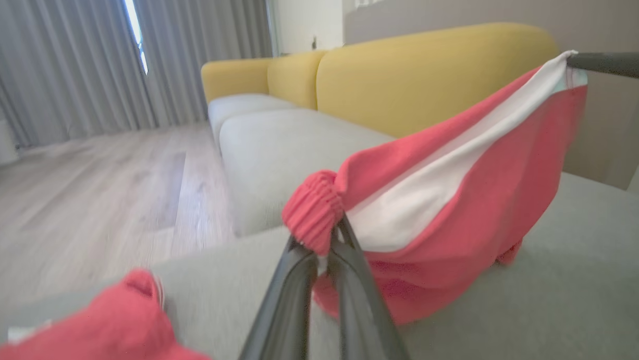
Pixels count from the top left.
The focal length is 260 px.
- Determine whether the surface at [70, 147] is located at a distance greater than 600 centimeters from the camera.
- no
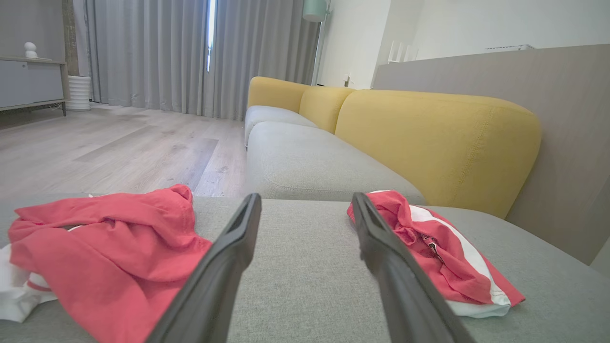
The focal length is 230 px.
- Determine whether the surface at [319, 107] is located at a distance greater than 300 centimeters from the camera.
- no
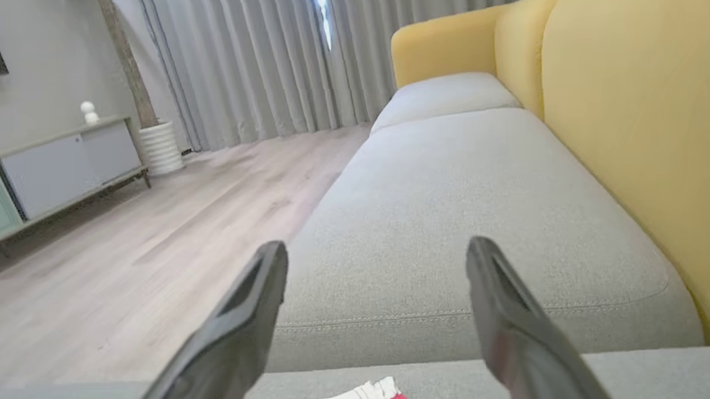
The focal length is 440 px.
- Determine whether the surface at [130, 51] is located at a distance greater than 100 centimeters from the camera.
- yes
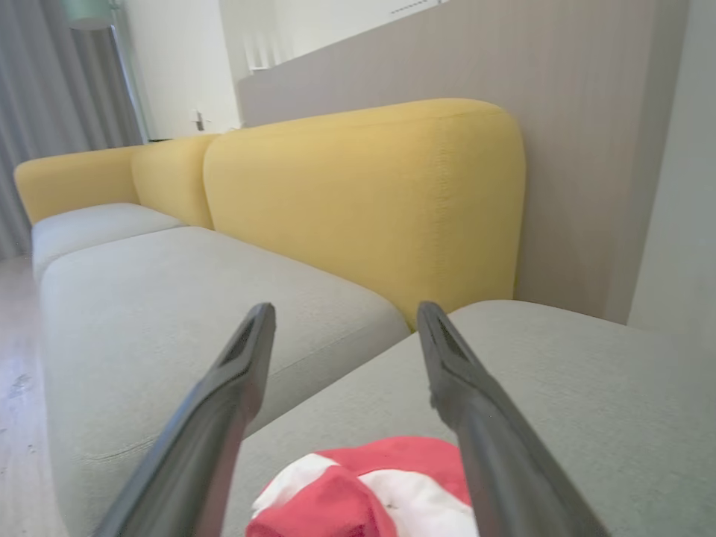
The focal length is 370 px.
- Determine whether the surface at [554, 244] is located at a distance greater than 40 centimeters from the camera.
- yes
